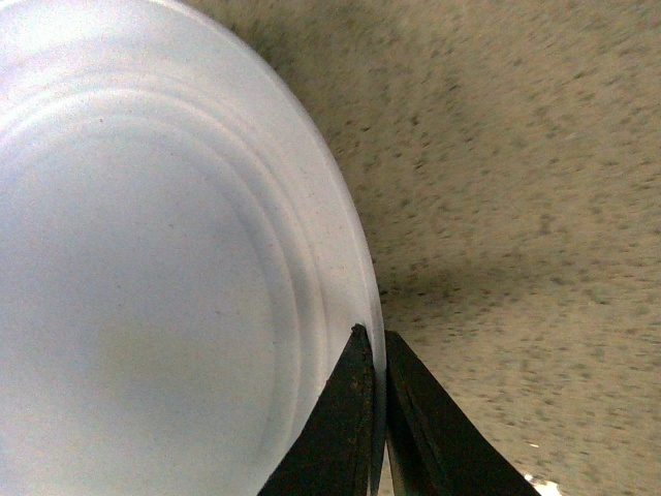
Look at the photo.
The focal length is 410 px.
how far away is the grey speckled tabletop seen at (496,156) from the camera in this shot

~0.162 m

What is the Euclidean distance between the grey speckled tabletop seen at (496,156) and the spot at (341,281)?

~0.095 m

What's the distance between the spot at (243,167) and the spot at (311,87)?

~0.066 m

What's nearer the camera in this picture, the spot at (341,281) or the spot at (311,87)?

the spot at (341,281)

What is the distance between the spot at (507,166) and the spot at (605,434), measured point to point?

~0.104 m

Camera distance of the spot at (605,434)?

~0.146 m

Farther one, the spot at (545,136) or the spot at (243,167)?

the spot at (545,136)

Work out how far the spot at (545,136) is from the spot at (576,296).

~0.063 m

